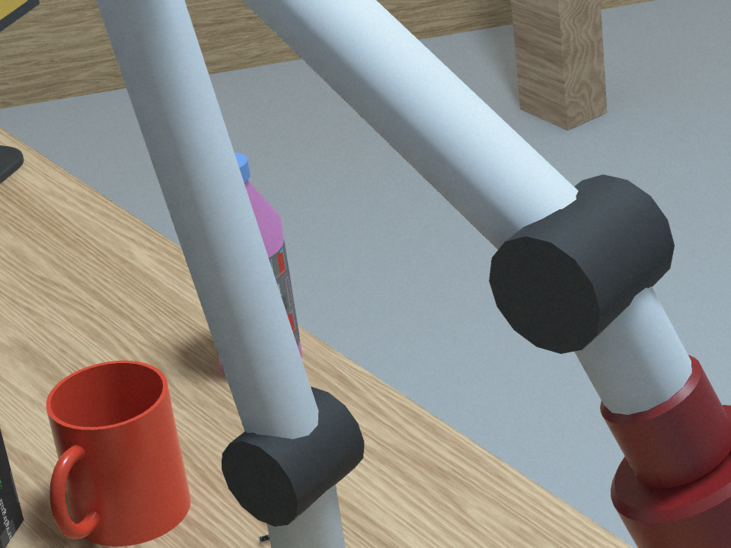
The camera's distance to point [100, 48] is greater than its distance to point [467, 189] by 3.11 m.
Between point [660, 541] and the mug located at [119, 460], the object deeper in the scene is the mug located at [119, 460].
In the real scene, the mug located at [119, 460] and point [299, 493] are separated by 0.20 m, point to point.
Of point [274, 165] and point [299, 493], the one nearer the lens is point [299, 493].
